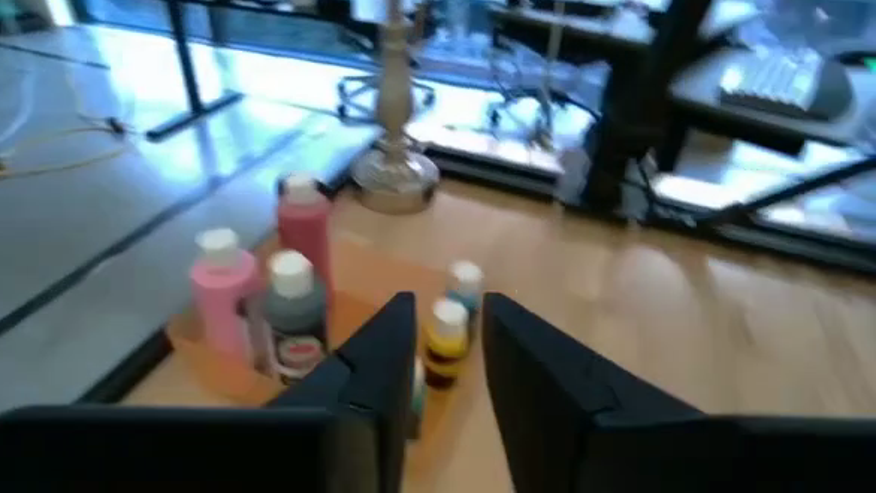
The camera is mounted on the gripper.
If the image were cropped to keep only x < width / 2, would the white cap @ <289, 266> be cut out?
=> no
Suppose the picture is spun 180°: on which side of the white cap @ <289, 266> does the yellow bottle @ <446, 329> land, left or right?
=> left
